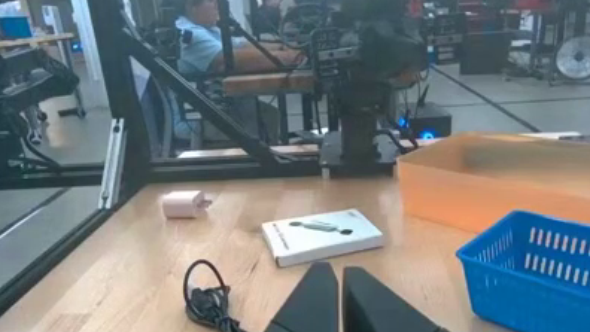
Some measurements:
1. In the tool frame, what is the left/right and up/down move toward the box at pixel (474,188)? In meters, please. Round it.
0.17 m to the right, 0.10 m down
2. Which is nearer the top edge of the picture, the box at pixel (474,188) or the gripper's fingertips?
the box at pixel (474,188)
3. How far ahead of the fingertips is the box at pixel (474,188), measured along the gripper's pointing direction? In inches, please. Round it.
16 in
